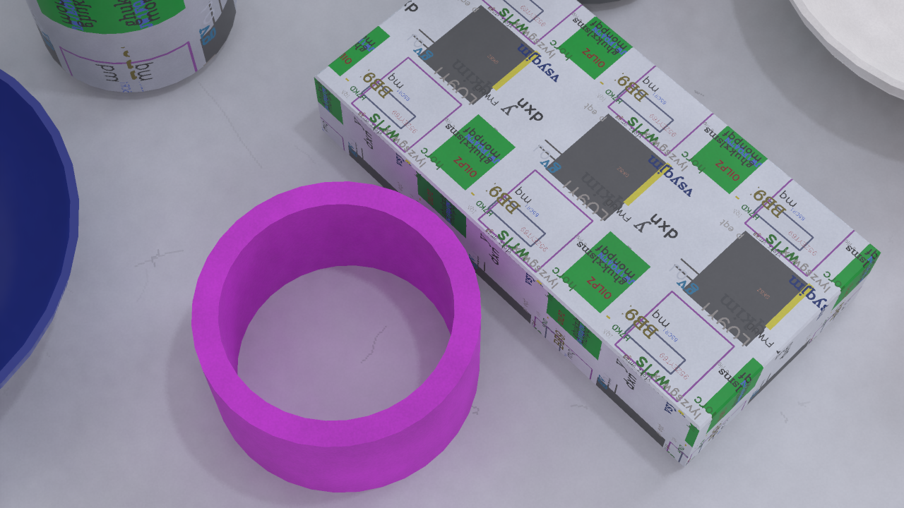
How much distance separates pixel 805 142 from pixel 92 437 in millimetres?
280

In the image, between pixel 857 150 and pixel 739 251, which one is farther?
pixel 857 150

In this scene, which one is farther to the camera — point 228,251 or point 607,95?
point 607,95

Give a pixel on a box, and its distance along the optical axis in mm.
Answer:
[598, 202], 526 mm

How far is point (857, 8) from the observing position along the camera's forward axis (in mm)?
601

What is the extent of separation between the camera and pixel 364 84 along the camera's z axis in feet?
1.793

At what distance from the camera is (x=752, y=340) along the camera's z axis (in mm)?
504

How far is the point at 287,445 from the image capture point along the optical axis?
19.10 inches

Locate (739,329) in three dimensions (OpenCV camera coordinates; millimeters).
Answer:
(94, 24, 506)

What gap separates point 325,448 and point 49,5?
0.188 metres

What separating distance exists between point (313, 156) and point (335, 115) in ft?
0.085

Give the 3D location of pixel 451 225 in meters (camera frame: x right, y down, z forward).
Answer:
(0.000, -0.010, 0.542)

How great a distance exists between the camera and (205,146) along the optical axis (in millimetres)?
581

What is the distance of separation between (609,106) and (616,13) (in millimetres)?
77

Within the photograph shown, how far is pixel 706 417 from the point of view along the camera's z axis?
19.39 inches

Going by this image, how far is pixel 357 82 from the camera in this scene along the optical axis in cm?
54.7

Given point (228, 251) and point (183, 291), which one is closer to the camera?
point (228, 251)

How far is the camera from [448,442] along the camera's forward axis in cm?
52.8
